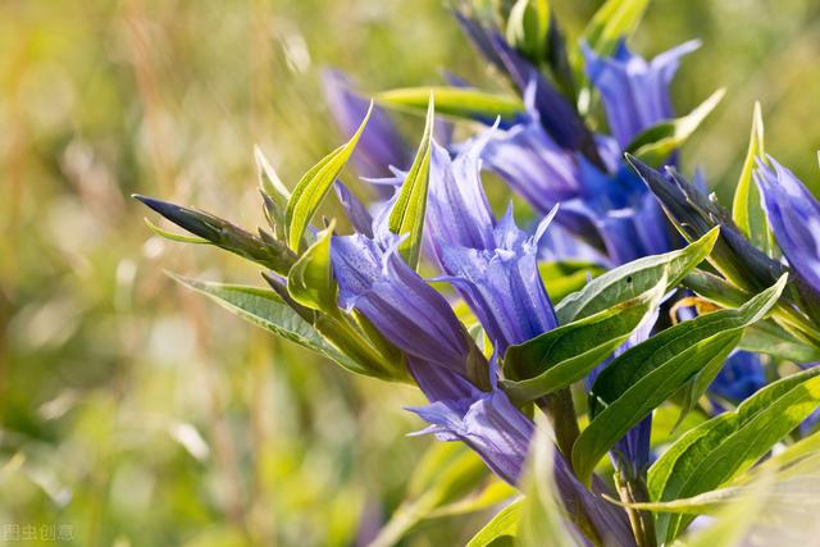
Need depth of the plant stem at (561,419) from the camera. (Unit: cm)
30.5
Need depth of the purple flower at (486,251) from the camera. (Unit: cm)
30.0
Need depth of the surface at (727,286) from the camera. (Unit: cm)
30.5
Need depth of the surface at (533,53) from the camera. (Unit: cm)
39.4
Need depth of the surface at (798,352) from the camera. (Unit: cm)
32.3
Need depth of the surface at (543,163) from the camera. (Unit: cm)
38.5
